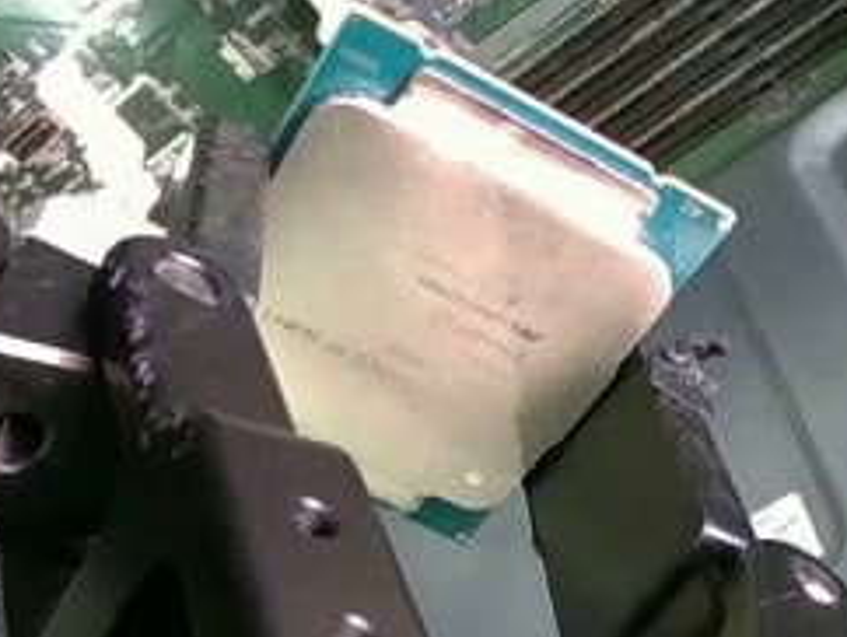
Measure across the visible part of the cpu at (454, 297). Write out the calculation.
True span ≈ 4.1 cm
Edges: (267, 191), (605, 383)
Span in pixels = √((605 − 267)² + (383 − 191)²) = 389 px
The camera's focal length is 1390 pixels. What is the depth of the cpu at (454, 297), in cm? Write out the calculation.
Distance from the camera = focal length × true span / span in pixels = 1390 × 4.1 / 389 = 14.7 cm
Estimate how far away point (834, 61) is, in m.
0.295
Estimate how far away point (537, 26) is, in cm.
29.0
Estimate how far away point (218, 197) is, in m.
0.132
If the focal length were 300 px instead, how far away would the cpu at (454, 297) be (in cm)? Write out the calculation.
Distance from the camera = focal length × true span / span in pixels = 300 × 4.1 / 389 = 3.2 cm
